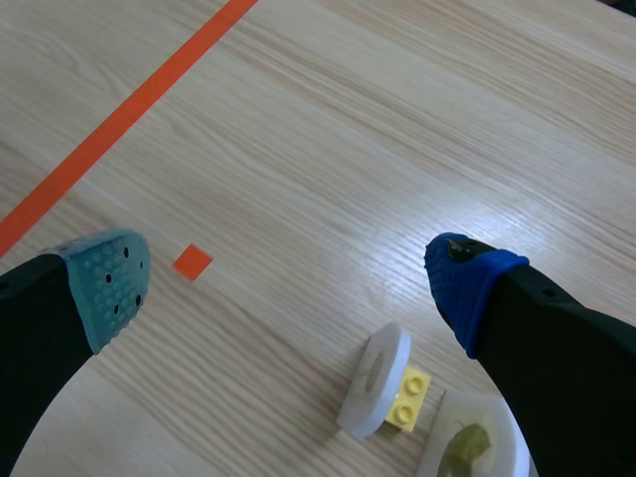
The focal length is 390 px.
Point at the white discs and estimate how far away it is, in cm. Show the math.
Location: (377, 380)
Edges: (354, 436), (399, 325)
Size in pixels = √((399 - 354)² + (436 - 325)²) = 120 px
Real size ≈ 5.3 cm
Depth = focal length · real size / size in pixels = 390 · 5.3 / 120 = 17.2 cm
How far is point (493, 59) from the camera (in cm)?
32.3
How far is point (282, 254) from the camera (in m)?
0.261
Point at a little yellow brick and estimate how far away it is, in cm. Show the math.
Location: (407, 397)
Edges: (397, 428), (420, 370)
Size in pixels = √((420 - 397)² + (428 - 370)²) = 62 px
Real size ≈ 3.3 cm
Depth = focal length · real size / size in pixels = 390 · 3.3 / 62 = 20.8 cm
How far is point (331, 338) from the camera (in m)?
0.244
